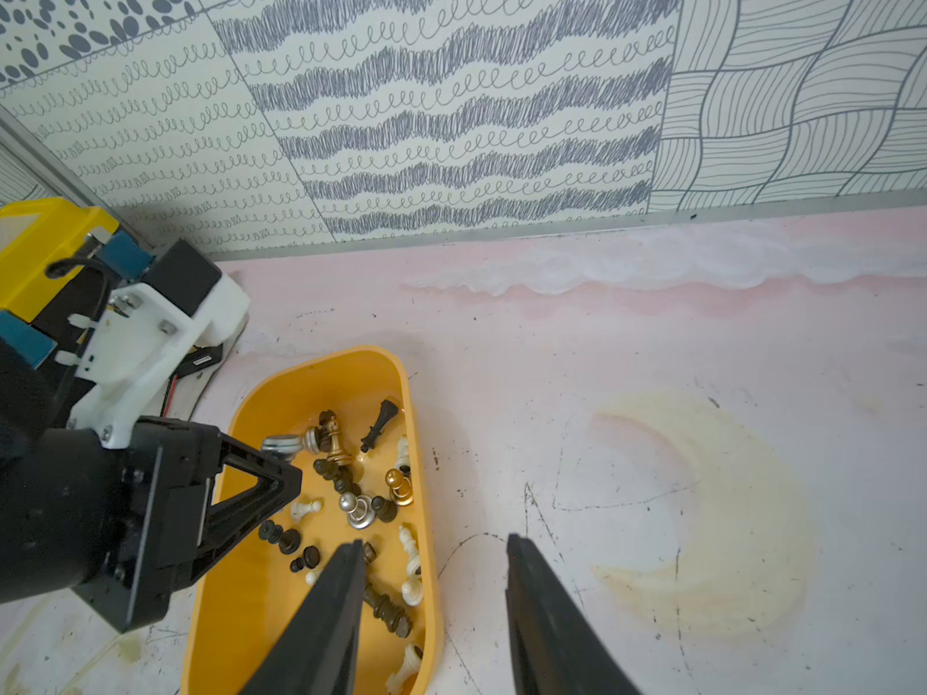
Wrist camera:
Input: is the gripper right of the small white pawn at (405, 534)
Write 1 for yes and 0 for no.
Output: 1
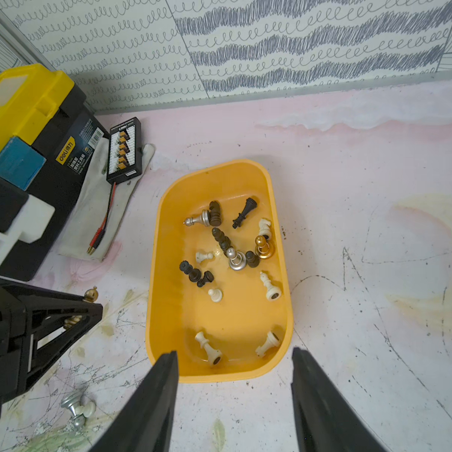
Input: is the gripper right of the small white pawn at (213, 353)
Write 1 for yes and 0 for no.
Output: 1
